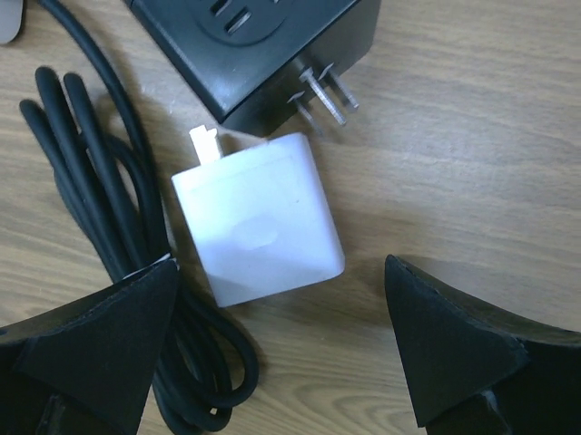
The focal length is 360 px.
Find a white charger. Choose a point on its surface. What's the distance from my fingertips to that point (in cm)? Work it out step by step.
Where the fingertips would meet: at (279, 266), depth ≈ 14.9 cm
White charger: at (255, 206), depth ≈ 13.5 cm
Forward = object depth - fingertip depth = 13.5 - 14.9 = -1.4 cm
Right of the fingertips ≈ -0.9 cm
Down from the fingertips ≈ -2.4 cm
Straight-line distance = sqrt(forward^2 + right^2 + down^2) = sqrt((-1.4)^2 + (-0.9)^2 + (-2.4)^2) = 2.9 cm
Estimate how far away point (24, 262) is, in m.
0.190
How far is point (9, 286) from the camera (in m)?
0.194
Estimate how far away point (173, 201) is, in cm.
17.2
